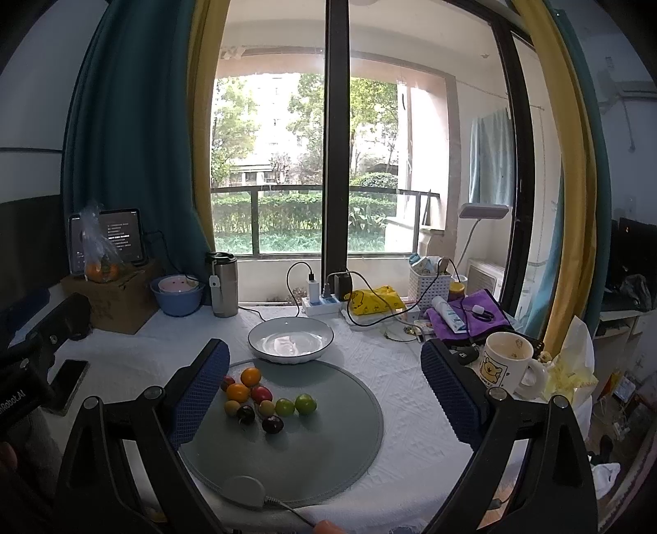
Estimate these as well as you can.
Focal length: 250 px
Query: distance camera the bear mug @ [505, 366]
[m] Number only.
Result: 0.305
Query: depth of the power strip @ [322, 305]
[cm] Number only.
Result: 67.1
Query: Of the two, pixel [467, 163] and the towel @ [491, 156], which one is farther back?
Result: pixel [467, 163]
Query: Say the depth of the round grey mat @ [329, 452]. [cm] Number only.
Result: 26.5
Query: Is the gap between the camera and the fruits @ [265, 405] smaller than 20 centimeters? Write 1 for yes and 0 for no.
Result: 0
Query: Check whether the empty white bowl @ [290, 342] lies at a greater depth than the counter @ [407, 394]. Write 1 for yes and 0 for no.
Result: 1
